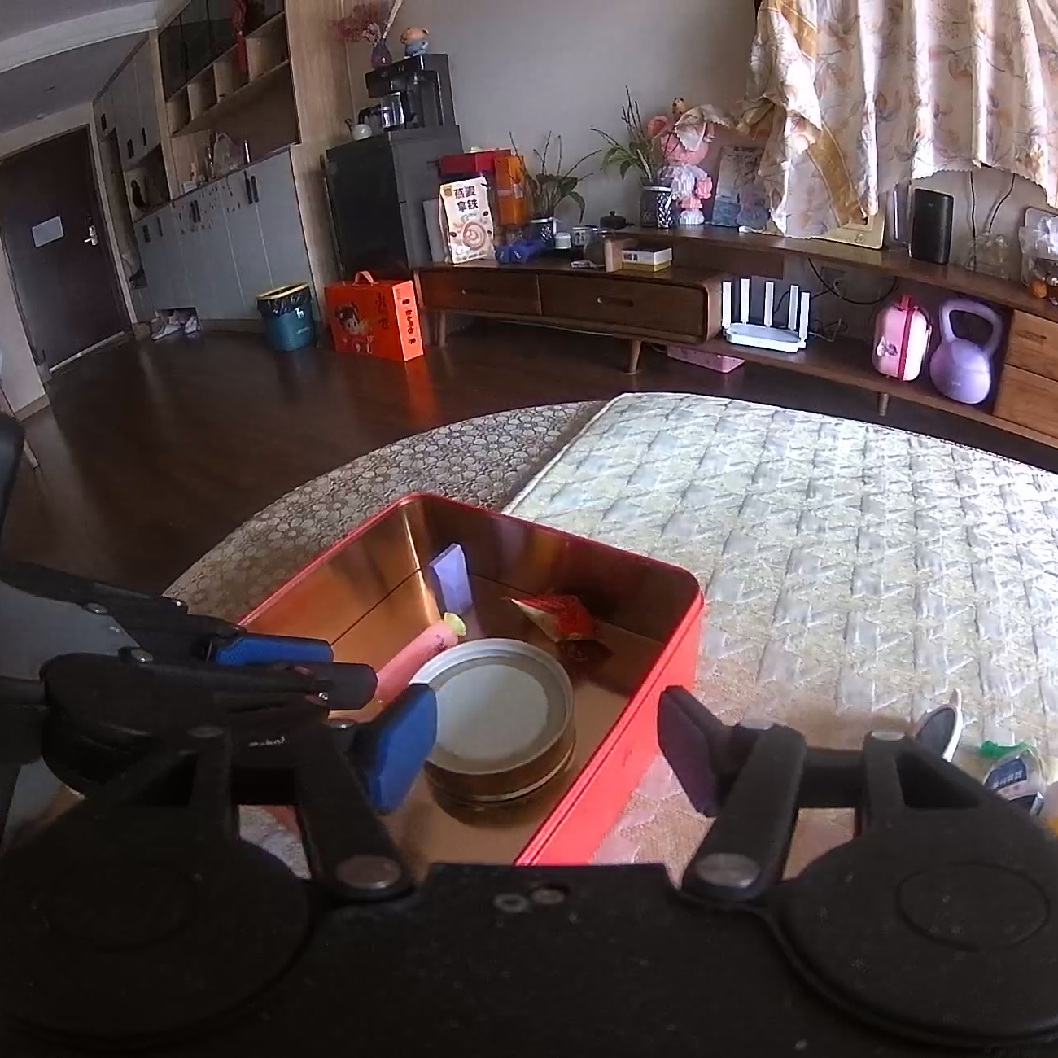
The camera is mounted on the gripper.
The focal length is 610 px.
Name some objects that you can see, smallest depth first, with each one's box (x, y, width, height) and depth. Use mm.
round metal tin: [413, 639, 162, 163]; 254 mm
red snack packet: [509, 595, 88, 48]; 305 mm
purple eraser: [428, 544, 44, 70]; 324 mm
red metal box: [243, 495, 461, 373]; 343 mm
black speaker: [910, 189, 44, 75]; 1218 mm
purple kettlebell: [929, 299, 75, 105]; 1224 mm
pink case: [872, 295, 61, 87]; 1293 mm
white wifi router: [722, 278, 89, 76]; 1574 mm
pink case: [667, 345, 78, 29]; 1825 mm
orange gift box: [325, 271, 99, 90]; 2176 mm

